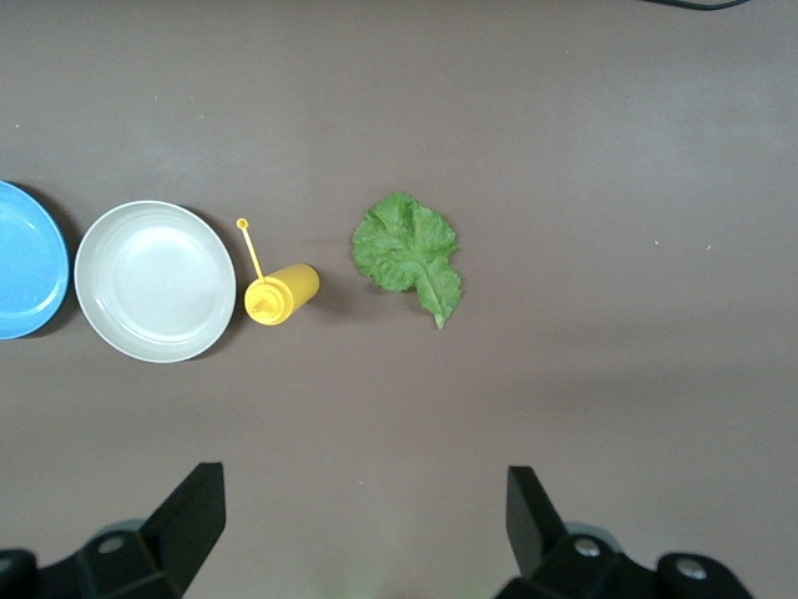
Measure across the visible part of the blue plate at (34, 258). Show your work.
Actual span ≈ 15.9 cm
Opposite edges: (34, 200), (34, 330)
Apparent span = 330 − 200 = 130 px
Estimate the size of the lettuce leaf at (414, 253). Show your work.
Actual span ≈ 14.1 cm
Opposite edges: (364, 218), (460, 285)
Apparent span = √((460 − 364)² + (285 − 218)²) = 117 px
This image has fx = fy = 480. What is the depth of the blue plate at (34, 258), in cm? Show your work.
Distance from the camera = focal length × actual span ÷ apparent span = 480 × 15.9 ÷ 130 = 58.7 cm
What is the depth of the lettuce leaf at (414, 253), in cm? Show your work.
Distance from the camera = focal length × actual span ÷ apparent span = 480 × 14.1 ÷ 117 = 57.8 cm
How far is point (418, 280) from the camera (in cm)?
57.6
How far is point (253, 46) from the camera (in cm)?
55.4
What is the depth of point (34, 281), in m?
0.59
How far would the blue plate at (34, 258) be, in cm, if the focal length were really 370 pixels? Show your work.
Distance from the camera = focal length × actual span ÷ apparent span = 370 × 15.9 ÷ 130 = 45.3 cm
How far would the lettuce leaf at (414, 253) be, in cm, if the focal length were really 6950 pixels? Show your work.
Distance from the camera = focal length × actual span ÷ apparent span = 6950 × 14.1 ÷ 117 = 837.6 cm
